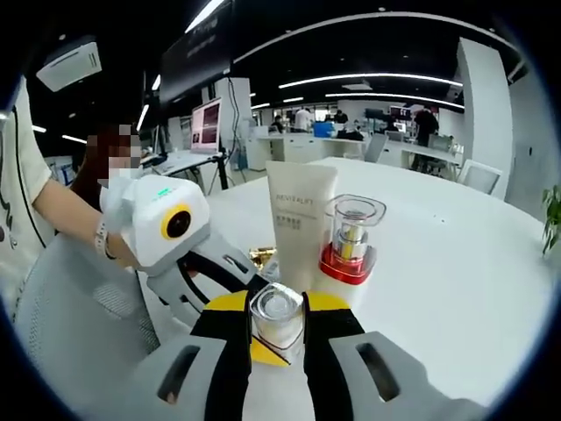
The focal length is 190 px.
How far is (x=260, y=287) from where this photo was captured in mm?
152

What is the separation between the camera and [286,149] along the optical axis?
298.2 centimetres

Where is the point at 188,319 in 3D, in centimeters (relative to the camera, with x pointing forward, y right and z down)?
(11.5, -6.9, 8.5)

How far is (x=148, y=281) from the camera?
0.387 ft

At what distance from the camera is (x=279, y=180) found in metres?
0.143

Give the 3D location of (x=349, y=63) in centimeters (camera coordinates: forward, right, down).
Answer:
(300.6, 163.3, -336.1)

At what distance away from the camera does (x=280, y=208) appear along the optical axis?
14.9 cm

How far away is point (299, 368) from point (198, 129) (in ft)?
3.128

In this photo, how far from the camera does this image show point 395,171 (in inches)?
31.00

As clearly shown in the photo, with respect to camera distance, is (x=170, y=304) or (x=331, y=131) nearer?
(x=170, y=304)

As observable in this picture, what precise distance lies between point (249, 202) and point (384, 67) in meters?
4.667

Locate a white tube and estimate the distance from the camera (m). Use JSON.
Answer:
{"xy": [299, 219], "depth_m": 0.142}

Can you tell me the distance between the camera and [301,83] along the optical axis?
4277 millimetres

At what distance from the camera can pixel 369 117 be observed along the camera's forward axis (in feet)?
13.553

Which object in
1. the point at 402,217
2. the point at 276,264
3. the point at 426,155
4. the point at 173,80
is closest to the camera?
the point at 276,264

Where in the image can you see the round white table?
[438, 289]

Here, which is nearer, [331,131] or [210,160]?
[210,160]

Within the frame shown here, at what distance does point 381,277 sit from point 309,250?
0.187 metres

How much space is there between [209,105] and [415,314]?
934 mm
